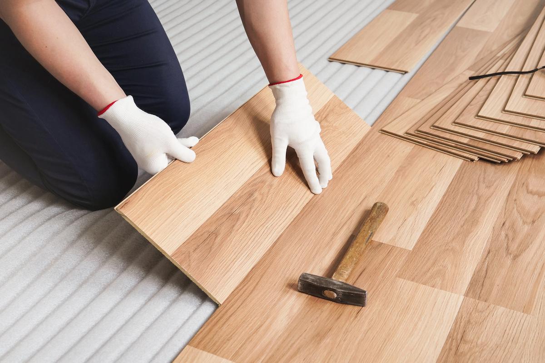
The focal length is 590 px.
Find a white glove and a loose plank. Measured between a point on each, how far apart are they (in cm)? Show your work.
White glove: at (298, 134), depth ≈ 101.0 cm
Loose plank: at (260, 212), depth ≈ 101.7 cm
Offset in the image plane ≈ 14.9 cm
Depth offset = 101.7 - 101.0 = 0.7 cm
Straight-line distance = √(offset in the image plane² + depth offset²) = √(14.9² + 0.7²) = 14.9 cm
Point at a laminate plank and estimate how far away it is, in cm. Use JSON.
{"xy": [225, 165], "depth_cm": 102.7}
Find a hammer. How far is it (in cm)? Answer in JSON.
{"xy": [346, 266], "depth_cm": 91.4}
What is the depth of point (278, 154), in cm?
104.6
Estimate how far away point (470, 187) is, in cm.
105.9
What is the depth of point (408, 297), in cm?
89.9
